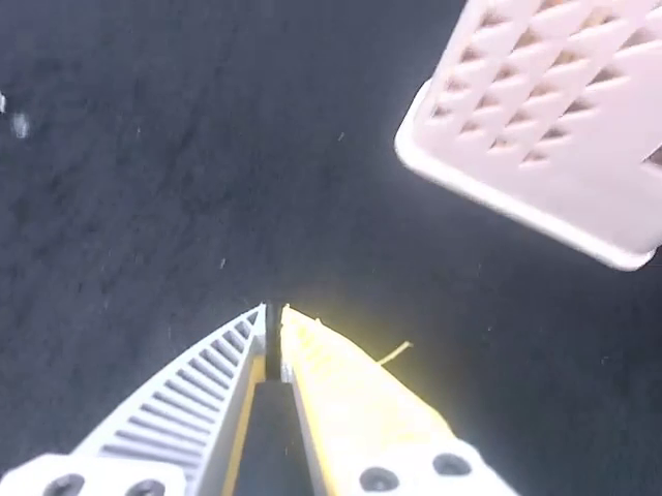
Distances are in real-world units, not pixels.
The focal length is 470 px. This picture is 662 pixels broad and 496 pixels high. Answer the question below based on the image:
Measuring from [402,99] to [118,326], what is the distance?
19.9cm

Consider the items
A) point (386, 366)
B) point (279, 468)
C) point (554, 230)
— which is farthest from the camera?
point (554, 230)

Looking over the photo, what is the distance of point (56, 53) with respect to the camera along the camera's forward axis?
25.9 cm

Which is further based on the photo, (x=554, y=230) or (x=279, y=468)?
(x=554, y=230)

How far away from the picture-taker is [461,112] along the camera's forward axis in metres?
0.22

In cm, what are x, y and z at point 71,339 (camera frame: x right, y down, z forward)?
(-9.2, 3.6, 17.6)

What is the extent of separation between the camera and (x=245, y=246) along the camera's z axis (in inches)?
8.22

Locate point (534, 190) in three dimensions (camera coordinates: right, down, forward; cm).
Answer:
(10.7, -2.6, 23.6)

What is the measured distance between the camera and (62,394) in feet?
0.55

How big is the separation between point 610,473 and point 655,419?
3.8 centimetres

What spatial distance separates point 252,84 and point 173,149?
71mm

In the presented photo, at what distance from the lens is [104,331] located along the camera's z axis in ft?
0.59

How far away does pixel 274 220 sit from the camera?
0.717 feet

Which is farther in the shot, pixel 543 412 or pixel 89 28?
pixel 89 28

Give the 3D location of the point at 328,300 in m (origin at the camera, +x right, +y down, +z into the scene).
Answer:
(0.004, 0.025, 0.203)

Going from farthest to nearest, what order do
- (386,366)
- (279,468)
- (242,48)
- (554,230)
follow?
1. (242,48)
2. (554,230)
3. (386,366)
4. (279,468)

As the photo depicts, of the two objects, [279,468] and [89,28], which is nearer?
[279,468]

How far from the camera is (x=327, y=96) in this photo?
0.27 m

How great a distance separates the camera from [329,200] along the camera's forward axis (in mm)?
231

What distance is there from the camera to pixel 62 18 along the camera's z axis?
0.28 m

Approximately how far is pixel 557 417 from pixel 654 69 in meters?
0.14

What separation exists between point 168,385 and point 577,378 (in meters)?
0.19

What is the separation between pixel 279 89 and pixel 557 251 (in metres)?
0.17
